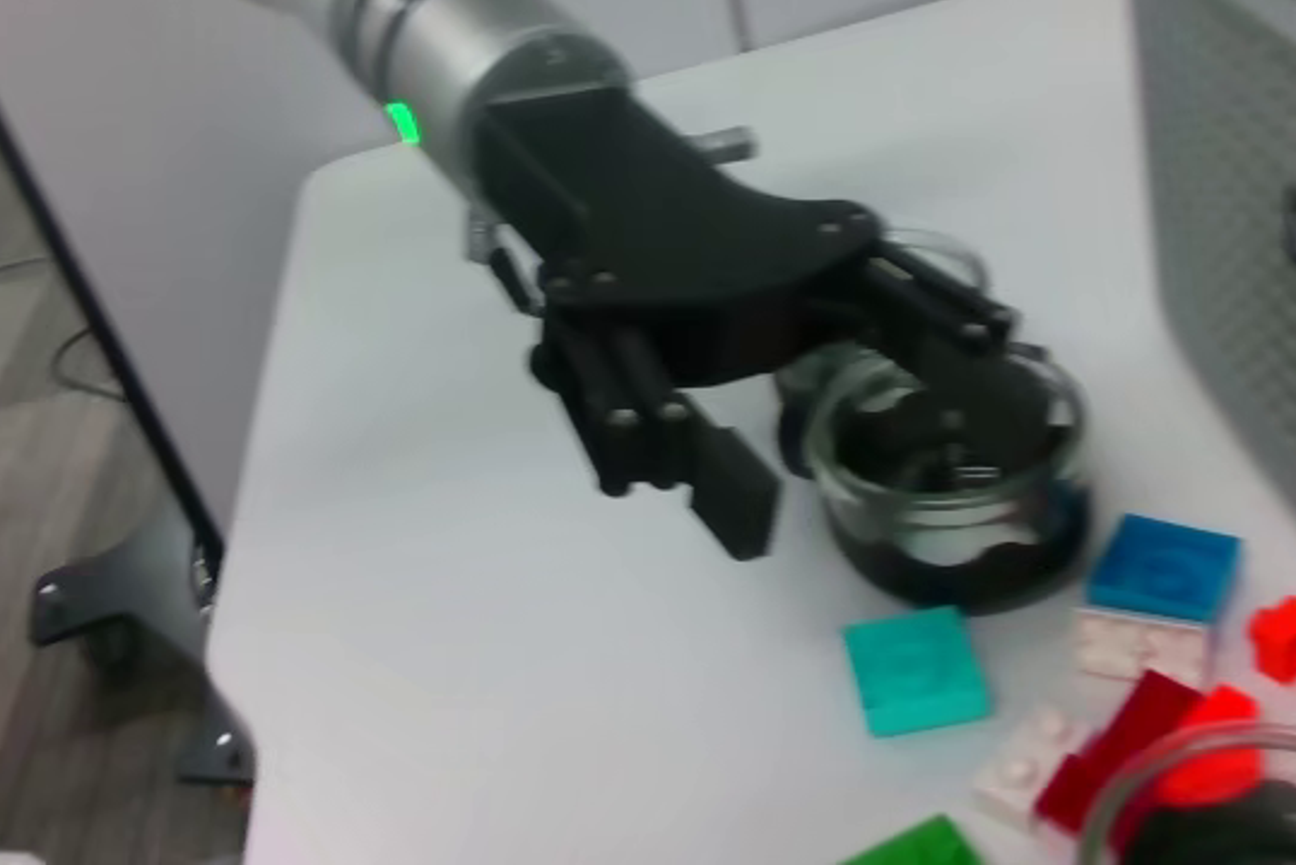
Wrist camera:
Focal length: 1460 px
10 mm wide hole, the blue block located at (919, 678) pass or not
No
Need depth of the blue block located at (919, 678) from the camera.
About 38.3 cm
